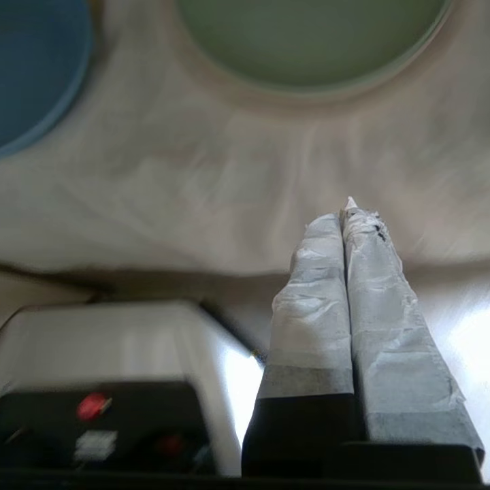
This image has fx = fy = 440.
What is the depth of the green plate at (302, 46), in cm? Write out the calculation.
Actual span: about 14.7 cm
Endpoints: (199, 46), (421, 46)
Apparent span = 421 - 199 = 222 px
Depth = focal length * actual span / apparent span = 440 * 14.7 / 222 = 29.1 cm
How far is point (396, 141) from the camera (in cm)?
30.1
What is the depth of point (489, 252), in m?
0.43
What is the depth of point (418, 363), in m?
0.08
